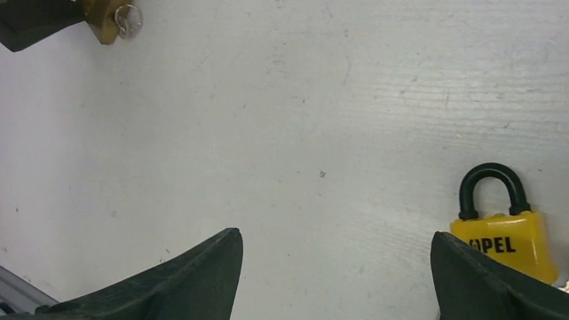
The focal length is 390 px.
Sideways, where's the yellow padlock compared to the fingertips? About 0.082 meters to the right, I think.
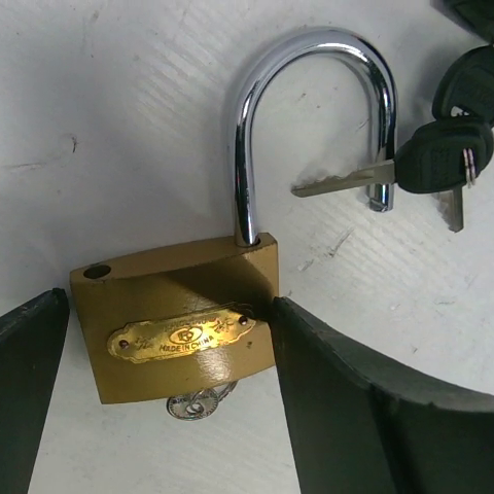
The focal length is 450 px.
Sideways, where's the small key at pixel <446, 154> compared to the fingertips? About 0.081 meters to the right, I think.
